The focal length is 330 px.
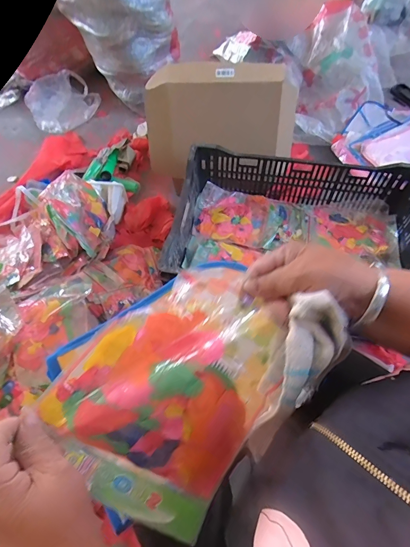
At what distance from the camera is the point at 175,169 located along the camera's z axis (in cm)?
105.4

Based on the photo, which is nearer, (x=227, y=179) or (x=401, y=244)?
(x=401, y=244)

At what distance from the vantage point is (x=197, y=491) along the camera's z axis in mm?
294

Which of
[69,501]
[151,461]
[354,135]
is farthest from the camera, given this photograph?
[354,135]

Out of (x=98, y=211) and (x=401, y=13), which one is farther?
(x=401, y=13)

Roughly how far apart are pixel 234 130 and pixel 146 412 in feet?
2.932

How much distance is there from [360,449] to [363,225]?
829 mm

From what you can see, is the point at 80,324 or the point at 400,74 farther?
the point at 400,74

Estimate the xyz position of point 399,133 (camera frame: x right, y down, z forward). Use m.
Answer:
(0.660, -0.473, 1.112)

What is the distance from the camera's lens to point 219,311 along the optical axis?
12.02 inches

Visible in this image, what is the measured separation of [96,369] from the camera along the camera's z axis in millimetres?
288

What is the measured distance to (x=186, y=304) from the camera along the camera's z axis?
12.23 inches

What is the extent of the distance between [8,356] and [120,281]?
305 millimetres

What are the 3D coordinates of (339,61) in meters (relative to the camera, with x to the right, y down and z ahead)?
(0.533, -0.835, 1.303)

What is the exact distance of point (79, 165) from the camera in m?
1.222

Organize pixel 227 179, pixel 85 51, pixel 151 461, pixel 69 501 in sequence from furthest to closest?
pixel 85 51, pixel 227 179, pixel 151 461, pixel 69 501

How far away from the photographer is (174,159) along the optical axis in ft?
3.335

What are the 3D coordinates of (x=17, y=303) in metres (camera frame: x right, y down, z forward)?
(-0.467, 0.075, 0.824)

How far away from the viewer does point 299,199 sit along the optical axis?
96.6 centimetres

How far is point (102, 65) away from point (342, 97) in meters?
0.938

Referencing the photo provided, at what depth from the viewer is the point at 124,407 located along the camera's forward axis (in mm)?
271

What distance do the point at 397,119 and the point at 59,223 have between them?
1185mm

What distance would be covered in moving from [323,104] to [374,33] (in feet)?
2.726
